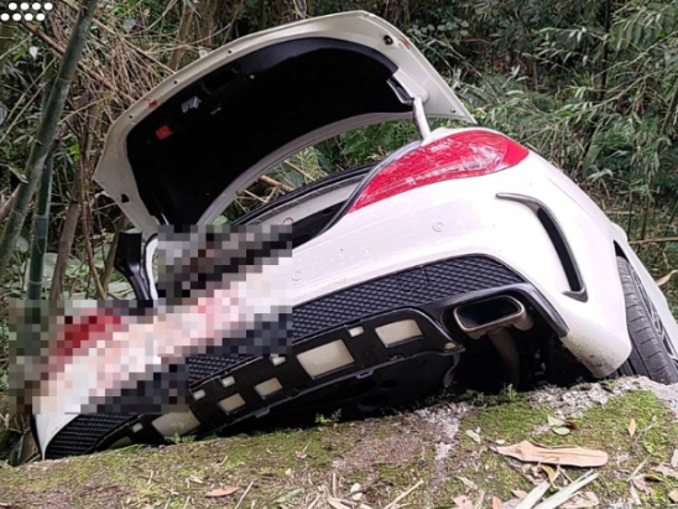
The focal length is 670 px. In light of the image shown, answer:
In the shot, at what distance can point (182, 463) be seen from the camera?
1.65 meters

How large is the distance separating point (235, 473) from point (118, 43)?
1.82m

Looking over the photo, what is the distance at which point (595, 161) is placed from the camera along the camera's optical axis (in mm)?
5123

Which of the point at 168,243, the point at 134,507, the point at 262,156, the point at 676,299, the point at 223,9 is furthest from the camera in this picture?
the point at 223,9

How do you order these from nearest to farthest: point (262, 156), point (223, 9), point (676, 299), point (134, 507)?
point (134, 507), point (262, 156), point (676, 299), point (223, 9)

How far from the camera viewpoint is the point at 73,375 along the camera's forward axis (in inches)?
67.9

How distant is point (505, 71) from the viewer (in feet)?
27.8

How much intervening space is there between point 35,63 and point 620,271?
7.90ft

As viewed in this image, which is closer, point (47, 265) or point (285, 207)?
point (285, 207)

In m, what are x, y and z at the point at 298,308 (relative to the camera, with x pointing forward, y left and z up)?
(1.64, 0.09, -0.13)

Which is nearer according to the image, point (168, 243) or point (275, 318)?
point (275, 318)

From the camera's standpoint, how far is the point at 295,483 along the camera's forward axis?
5.01ft

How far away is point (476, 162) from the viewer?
184 cm

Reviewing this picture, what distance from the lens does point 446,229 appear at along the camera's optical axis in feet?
5.37

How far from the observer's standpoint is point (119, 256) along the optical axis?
243 cm

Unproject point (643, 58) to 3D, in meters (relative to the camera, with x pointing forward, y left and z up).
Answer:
(4.69, -2.28, 1.47)

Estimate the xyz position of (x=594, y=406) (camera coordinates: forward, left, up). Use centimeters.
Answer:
(163, -65, -39)

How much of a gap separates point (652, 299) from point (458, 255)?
48.8 inches

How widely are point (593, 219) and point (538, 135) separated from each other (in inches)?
122

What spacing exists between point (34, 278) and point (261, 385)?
1.08 m

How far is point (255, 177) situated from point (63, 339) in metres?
1.09

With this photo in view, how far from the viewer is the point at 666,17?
16.0 feet
